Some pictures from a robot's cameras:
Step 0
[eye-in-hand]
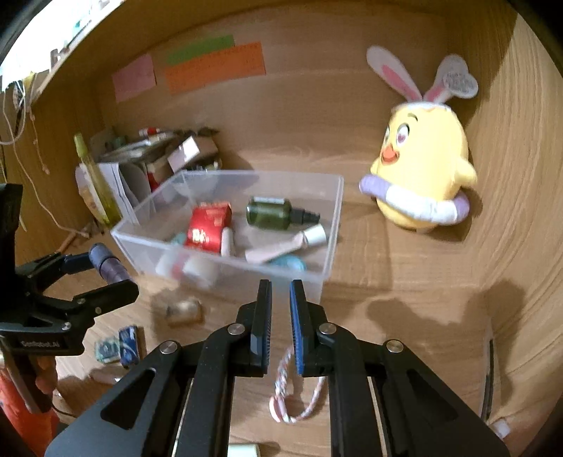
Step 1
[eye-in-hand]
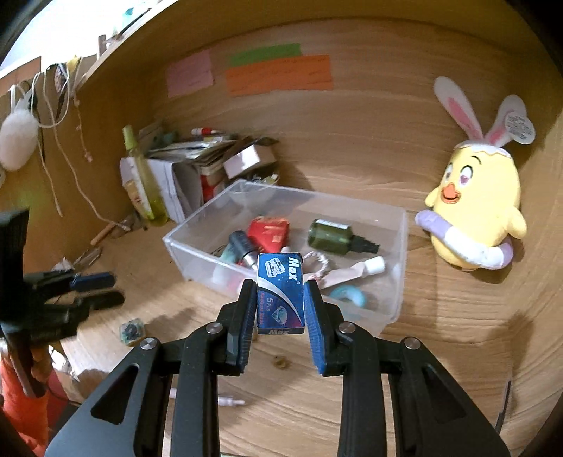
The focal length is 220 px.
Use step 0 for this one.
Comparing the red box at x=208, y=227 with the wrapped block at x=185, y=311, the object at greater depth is the red box.
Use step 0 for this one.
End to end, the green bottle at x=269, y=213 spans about 0.097 m.
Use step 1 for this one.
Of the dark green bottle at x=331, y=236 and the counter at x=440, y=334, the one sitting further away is the dark green bottle.
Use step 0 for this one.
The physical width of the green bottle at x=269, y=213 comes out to 0.041 m.
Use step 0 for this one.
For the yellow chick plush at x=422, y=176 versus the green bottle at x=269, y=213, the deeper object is the green bottle.
